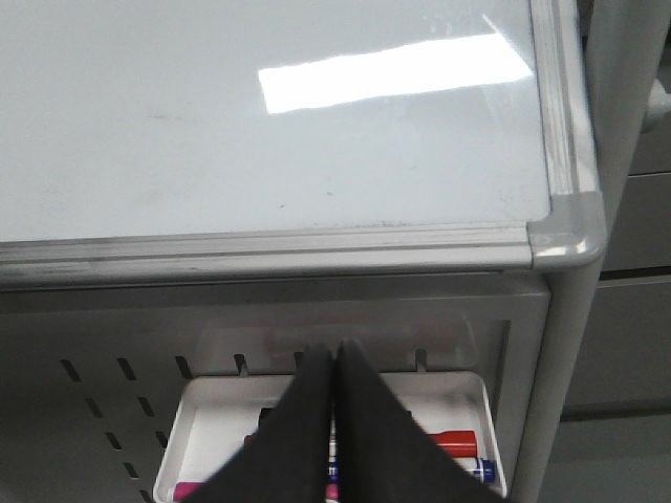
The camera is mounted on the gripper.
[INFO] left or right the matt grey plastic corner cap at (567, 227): Right.
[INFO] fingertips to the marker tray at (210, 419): 26 cm.
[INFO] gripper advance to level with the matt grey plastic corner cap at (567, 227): 12 cm.
